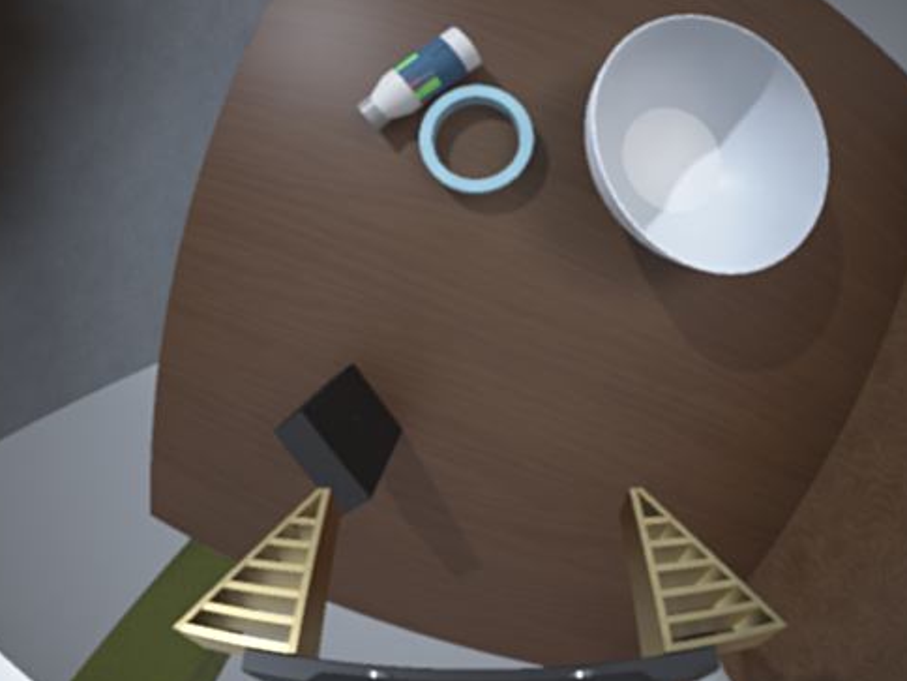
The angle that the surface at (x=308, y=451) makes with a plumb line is 90°.
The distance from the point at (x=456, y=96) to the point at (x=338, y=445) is 30.1 cm.
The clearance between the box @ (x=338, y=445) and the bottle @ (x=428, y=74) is 21.7 cm.
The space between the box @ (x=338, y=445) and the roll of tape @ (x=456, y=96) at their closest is 18.8 cm.
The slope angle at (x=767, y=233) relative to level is 74°.
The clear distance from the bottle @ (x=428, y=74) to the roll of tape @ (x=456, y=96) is 0.7 cm.
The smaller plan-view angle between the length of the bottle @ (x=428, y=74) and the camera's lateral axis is 38°.
